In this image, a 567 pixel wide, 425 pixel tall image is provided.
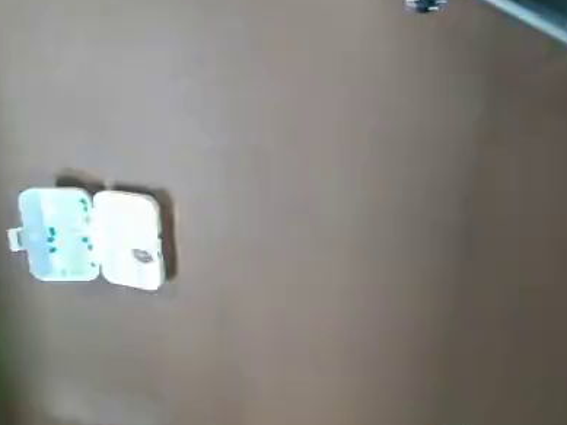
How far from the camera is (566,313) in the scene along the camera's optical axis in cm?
50.9

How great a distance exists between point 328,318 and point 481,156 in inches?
9.06

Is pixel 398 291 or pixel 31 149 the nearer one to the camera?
pixel 398 291

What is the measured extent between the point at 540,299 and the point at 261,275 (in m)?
0.28

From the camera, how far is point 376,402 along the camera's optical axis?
610 mm

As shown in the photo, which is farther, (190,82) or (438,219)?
(190,82)

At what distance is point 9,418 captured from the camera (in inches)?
32.43

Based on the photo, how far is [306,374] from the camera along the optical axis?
0.63 metres

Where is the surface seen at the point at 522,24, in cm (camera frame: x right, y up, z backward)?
(19.0, 15.0, -44.4)

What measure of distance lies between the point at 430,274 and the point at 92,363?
0.45 m

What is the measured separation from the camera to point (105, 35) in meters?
0.57

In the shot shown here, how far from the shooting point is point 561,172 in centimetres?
47.1

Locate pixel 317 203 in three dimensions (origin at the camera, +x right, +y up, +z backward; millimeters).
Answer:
(33, 9, -554)

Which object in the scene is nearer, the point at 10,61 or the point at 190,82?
the point at 190,82

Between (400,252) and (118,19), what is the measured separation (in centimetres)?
35.1

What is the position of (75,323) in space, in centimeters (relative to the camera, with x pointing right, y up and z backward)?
(-26.1, -14.1, -71.5)

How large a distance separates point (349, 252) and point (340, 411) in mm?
199

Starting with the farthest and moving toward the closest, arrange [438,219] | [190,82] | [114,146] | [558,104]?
1. [114,146]
2. [190,82]
3. [438,219]
4. [558,104]

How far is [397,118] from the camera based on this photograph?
0.50 m

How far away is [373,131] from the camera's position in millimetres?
512

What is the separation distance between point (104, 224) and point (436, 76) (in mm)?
380

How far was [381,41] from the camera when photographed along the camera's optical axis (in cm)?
48.4

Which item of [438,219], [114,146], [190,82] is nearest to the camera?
[438,219]
